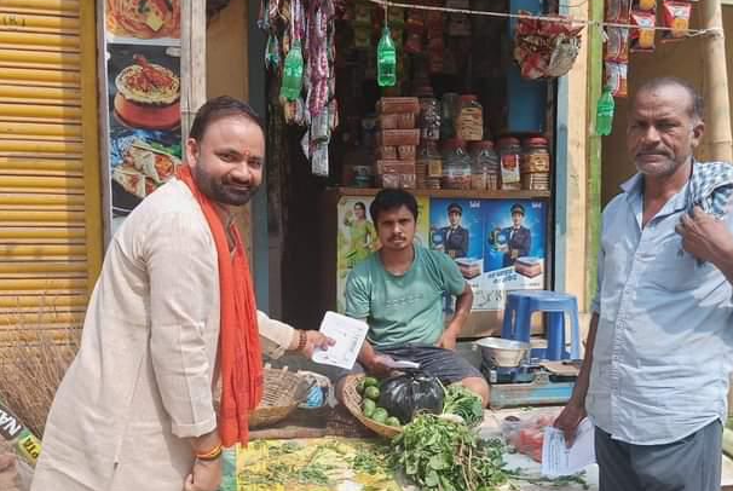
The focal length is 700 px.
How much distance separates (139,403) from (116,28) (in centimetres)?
263

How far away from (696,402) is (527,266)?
3.17 meters

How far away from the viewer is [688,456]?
2140mm

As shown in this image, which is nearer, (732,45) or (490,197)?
(490,197)

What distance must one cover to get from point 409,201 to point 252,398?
1.84 m

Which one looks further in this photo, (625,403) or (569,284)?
(569,284)

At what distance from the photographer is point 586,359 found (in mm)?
2636

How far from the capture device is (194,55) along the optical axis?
2.82 m

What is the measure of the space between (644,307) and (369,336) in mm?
2055

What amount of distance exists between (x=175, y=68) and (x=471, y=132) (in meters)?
2.08

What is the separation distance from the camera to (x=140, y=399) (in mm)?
2199

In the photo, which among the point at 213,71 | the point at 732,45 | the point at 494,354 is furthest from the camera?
the point at 732,45

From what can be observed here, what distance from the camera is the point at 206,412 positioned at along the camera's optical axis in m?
2.15

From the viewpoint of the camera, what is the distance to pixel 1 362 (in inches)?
134

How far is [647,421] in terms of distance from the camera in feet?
7.07

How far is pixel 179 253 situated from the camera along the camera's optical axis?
209cm

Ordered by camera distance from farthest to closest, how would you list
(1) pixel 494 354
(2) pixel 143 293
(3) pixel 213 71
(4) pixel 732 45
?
(4) pixel 732 45
(3) pixel 213 71
(1) pixel 494 354
(2) pixel 143 293

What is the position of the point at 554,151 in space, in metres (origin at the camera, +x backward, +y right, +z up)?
(-5.39, 1.46, 0.73)

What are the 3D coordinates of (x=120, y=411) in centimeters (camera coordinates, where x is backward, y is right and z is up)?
(-218, -76, -51)

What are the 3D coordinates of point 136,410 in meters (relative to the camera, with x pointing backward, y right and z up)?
(-2.20, -0.72, -0.51)

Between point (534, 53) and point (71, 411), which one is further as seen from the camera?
point (534, 53)

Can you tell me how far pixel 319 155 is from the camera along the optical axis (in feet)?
13.5

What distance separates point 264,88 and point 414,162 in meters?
1.15
